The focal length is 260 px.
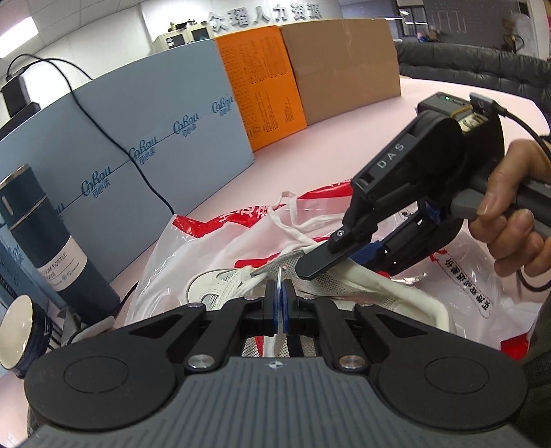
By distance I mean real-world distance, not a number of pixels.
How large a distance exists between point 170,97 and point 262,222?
259 mm

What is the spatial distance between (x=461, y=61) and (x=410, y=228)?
2037 mm

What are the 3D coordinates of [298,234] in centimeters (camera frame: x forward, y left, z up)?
(30.1, -2.7, -1.1)

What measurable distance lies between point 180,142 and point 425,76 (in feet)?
6.555

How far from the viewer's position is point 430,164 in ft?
0.457

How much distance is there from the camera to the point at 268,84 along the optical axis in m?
0.543

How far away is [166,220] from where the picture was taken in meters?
0.409

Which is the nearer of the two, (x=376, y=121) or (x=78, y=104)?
(x=78, y=104)

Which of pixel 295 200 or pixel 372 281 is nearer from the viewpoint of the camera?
pixel 372 281

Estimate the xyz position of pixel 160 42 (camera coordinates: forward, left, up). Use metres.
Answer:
(2.697, 1.615, 2.571)

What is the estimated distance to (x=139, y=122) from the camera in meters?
0.331

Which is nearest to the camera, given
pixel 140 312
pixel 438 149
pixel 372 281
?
pixel 438 149

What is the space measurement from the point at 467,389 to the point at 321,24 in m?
0.748

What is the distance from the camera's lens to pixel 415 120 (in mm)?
135

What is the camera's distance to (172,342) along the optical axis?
66mm

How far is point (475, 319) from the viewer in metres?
0.156

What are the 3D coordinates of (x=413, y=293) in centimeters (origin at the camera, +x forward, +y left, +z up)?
(14.4, -8.8, -4.3)

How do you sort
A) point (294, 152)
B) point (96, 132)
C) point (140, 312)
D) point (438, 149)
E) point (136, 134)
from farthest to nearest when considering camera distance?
point (294, 152) > point (136, 134) > point (96, 132) > point (140, 312) > point (438, 149)

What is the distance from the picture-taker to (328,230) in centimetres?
30.3

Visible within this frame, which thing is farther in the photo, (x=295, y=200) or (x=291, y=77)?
(x=291, y=77)

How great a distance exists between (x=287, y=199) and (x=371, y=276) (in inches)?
7.34

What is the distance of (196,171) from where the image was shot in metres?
0.434

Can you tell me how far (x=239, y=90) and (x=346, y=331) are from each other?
0.562 meters
